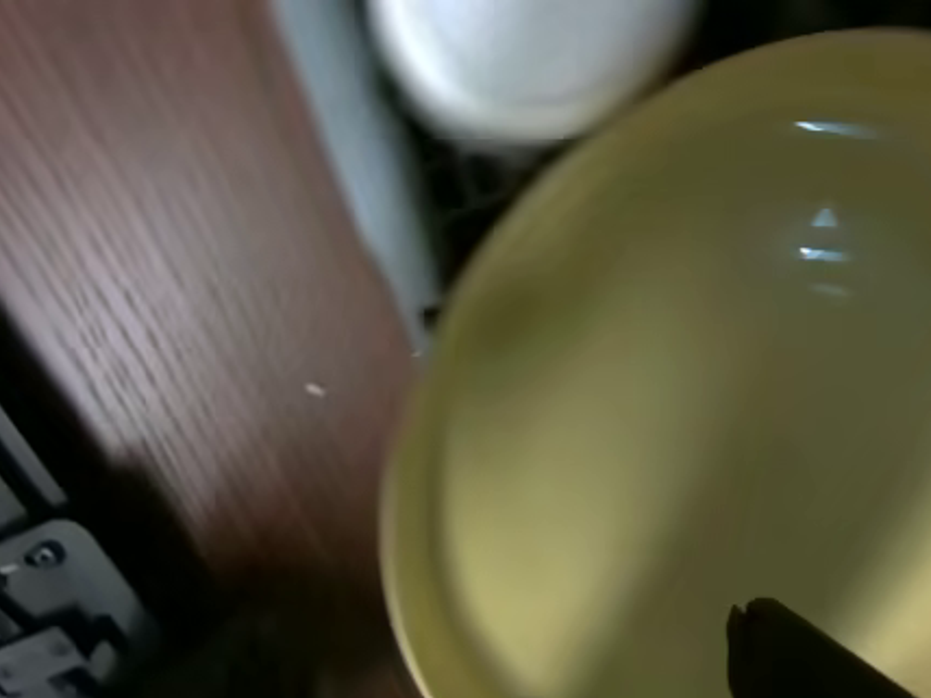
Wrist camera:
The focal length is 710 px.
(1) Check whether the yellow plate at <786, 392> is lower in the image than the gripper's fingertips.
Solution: No.
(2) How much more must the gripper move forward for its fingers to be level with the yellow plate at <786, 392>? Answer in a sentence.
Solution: To be level with the yellow plate at <786, 392>, the gripper must still advance 9 cm.
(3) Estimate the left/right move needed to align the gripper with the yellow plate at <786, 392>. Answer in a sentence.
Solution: The off-center distance of the yellow plate at <786, 392> from the gripper centerline is 7 cm right.
